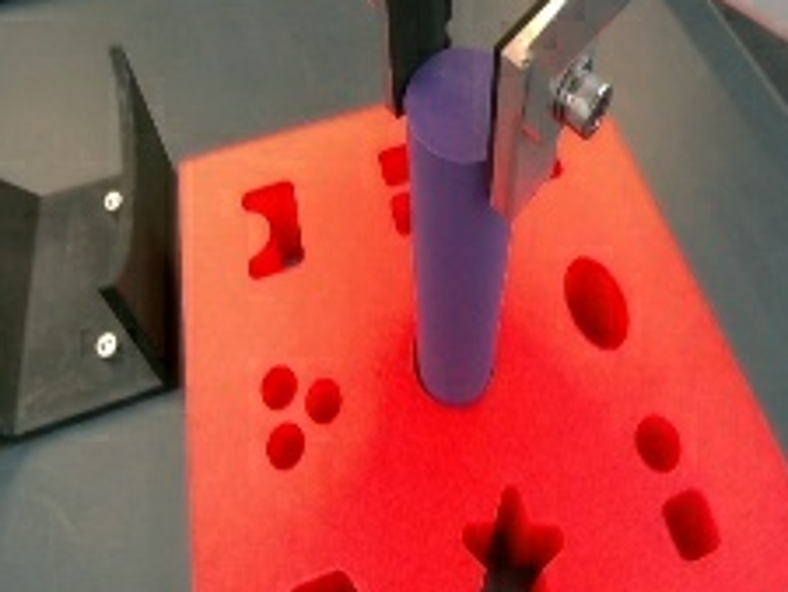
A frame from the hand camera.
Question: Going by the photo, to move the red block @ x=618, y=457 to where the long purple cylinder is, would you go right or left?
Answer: left

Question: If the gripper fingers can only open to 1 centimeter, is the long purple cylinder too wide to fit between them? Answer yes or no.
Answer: yes

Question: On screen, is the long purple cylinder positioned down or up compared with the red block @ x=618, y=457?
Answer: up

